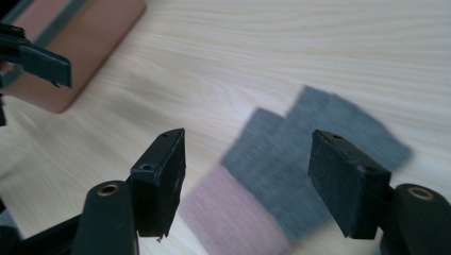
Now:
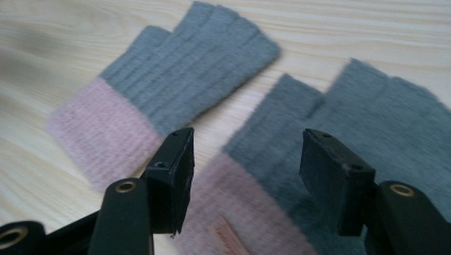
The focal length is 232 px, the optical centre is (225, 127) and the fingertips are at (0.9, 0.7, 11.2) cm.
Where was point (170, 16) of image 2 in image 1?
[279, 96]
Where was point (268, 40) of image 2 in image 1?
[398, 143]
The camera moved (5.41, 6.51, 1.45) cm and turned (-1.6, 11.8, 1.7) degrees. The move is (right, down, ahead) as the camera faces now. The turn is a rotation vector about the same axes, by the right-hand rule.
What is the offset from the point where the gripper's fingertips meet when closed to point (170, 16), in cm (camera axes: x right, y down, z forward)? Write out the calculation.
In image 1: (279, 96)
Lens distortion: small
Corrected for the turn = (279, 96) rotated by (1.6, -11.8, -1.7) degrees = (229, 89)
Parallax in y = 89 - 16 = 73 px
Pixels from centre = 89 - 127 = -38 px
Depth = (focal length × move down - pixels from centre × move ahead) / parallax = (232 × 6.51 - (-38) × 1.45) / 73 = (1510.32 - (-55.1)) / 73 = 1565.42 / 73 = 21.4 cm
Right of the camera = (x - centre x) × depth / focal length = (170 - 225) × 21.4 / 232 = -5.1 cm
Down from the camera = (y - centre y) × depth / focal length = (16 - 127) × 21.4 / 232 = -10.2 cm
From the fingertips = (right, down, depth) - fingertips = (-5.1, -10.2, 21.4) - (0.9, 0.7, 11.2) = (-6.0, -10.9, 10.2) cm
Between the fingers? no
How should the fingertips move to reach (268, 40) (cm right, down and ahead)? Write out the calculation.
In image 1: (398, 143)
Lens distortion: small
Corrected for the turn = (398, 143) rotated by (1.6, -11.8, -1.7) degrees = (333, 131)
Parallax in y = 131 - 40 = 91 px
Pixels from centre = 131 - 127 = 4 px
Depth = (focal length × move down - pixels from centre × move ahead) / parallax = (232 × 6.51 - 4 × 1.45) / 91 = (1510.32 - 5.8) / 91 = 1504.52 / 91 = 16.5 cm
Right of the camera = (x - centre x) × depth / focal length = (268 - 225) × 16.5 / 232 = 3.1 cm
Down from the camera = (y - centre y) × depth / focal length = (40 - 127) × 16.5 / 232 = -6.2 cm
From the fingertips = (right, down, depth) - fingertips = (3.1, -6.2, 16.5) - (0.9, 0.7, 11.2) = (2.2, -6.9, 5.3) cm
Between the fingers? no
